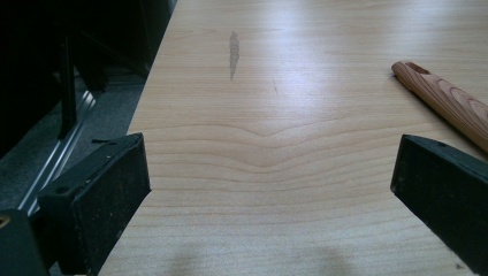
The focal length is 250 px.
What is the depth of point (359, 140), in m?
0.160
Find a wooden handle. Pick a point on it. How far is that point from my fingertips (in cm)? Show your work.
Where the fingertips would meet: at (266, 142), depth: about 11.2 cm
Wooden handle: at (462, 109), depth: about 15.9 cm
Forward = object depth - fingertip depth = 15.9 - 11.2 = 4.7 cm
Right of the fingertips: about 13.0 cm
Down from the fingertips: about -2.0 cm
Total distance = sqrt(forward^2 + right^2 + down^2) = sqrt(4.7^2 + 13.0^2 + (-2.0)^2) = 14.0 cm
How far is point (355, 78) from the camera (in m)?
0.208
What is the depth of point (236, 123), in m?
0.172
